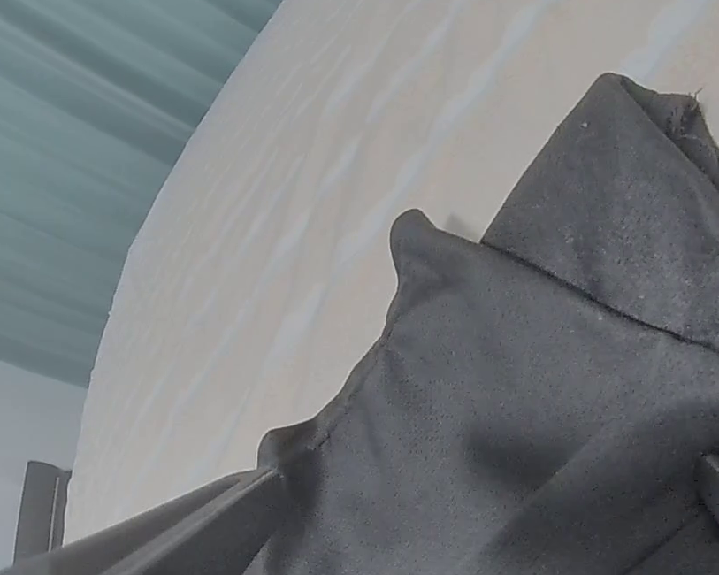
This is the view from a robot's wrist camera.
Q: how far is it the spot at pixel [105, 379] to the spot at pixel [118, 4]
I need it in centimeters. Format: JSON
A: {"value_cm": 102.6}
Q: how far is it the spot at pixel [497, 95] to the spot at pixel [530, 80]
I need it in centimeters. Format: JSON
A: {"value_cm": 1.7}
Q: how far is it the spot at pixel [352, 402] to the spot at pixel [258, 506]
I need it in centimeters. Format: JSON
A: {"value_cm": 8.2}
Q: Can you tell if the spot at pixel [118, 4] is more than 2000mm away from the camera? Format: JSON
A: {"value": false}
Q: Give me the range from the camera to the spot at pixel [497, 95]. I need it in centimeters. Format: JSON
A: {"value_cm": 17.9}
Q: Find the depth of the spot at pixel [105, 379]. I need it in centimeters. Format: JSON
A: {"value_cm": 92.3}
